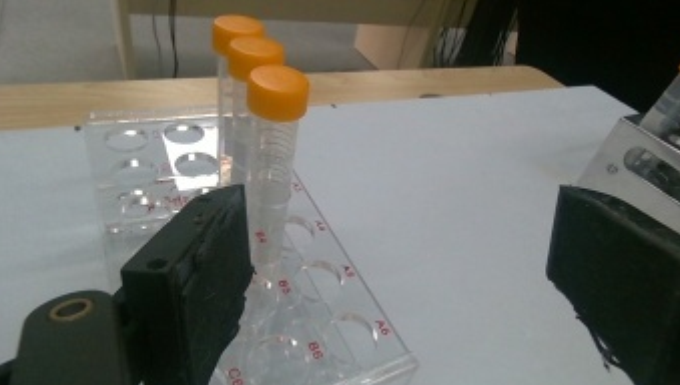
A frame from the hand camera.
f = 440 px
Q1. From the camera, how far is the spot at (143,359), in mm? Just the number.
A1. 67

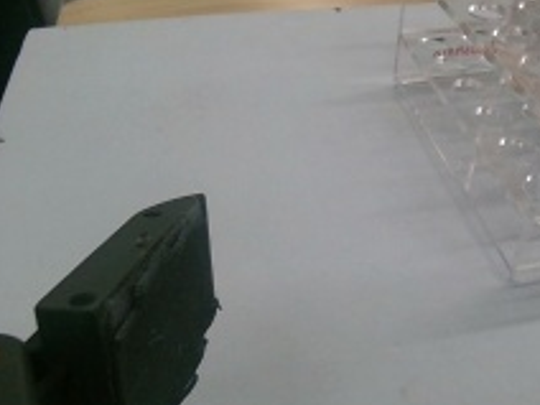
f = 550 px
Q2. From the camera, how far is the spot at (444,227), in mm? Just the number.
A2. 226

